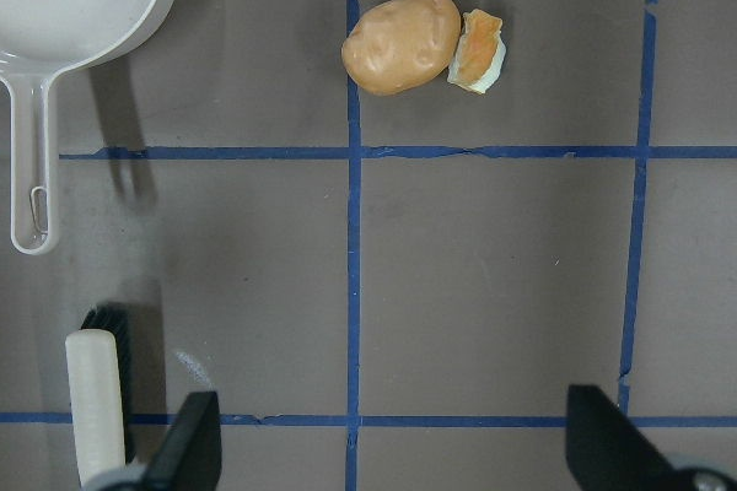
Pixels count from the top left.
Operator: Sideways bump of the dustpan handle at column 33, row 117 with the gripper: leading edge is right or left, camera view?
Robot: left
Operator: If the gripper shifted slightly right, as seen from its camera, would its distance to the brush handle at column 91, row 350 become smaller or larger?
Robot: larger
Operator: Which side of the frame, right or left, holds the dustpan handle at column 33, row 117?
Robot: left
